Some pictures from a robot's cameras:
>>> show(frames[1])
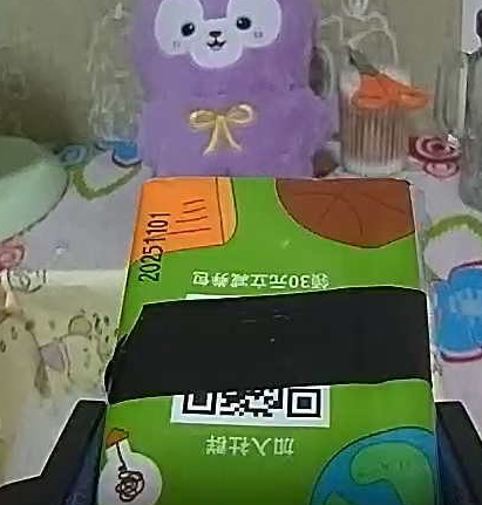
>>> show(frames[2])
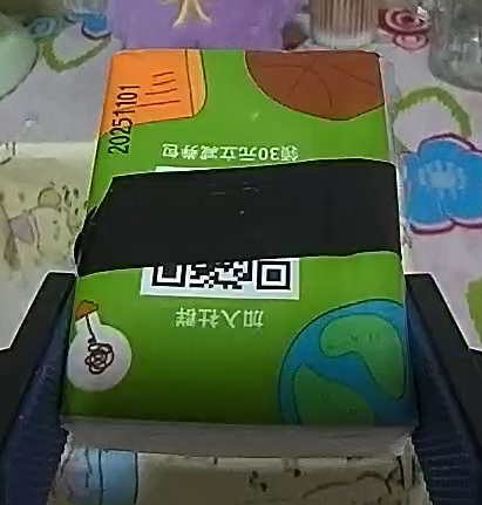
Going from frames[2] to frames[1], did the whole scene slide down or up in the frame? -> down
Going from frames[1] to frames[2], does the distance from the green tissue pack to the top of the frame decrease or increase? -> decrease
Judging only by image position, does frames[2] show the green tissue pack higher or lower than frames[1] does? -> higher
